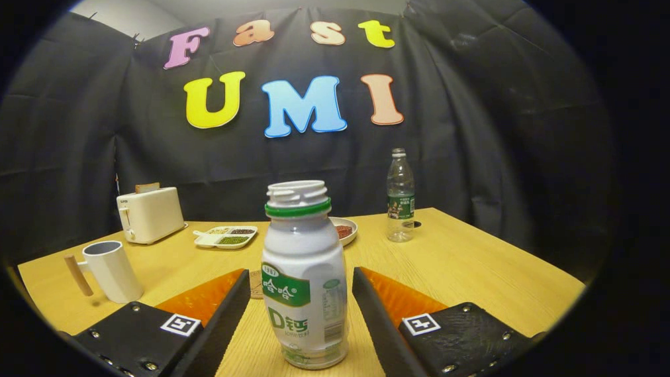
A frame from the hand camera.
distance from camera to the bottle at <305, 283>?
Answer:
about 10.7 cm
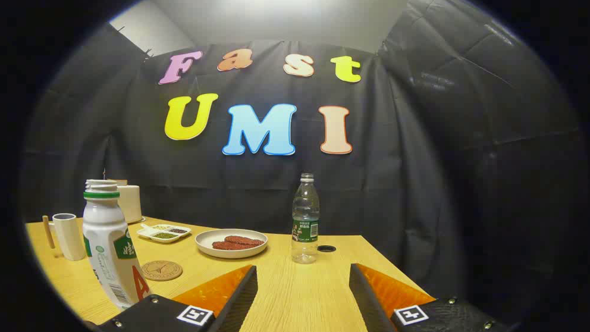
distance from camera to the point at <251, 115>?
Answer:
about 94.3 cm
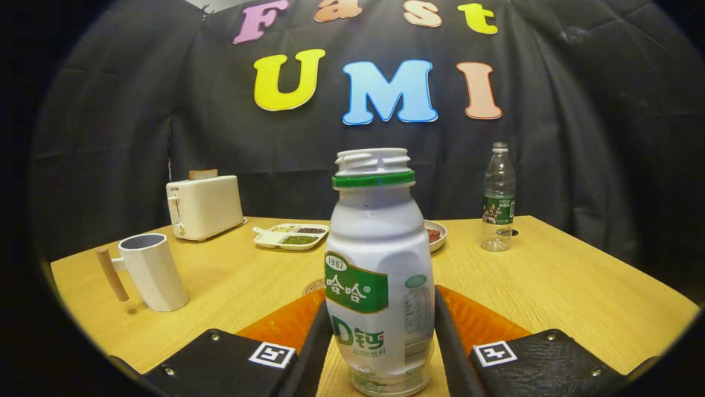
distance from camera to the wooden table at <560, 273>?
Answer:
about 25.5 cm
